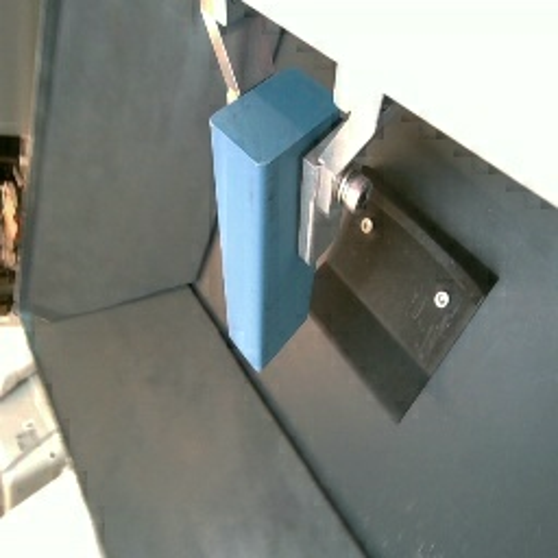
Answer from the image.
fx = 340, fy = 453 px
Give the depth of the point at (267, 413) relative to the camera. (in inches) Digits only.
15.1
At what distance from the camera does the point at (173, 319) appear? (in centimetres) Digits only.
44.6
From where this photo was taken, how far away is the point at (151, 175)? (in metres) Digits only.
0.397
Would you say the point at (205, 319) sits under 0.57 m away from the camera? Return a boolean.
true
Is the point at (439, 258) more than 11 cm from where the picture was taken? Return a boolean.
true
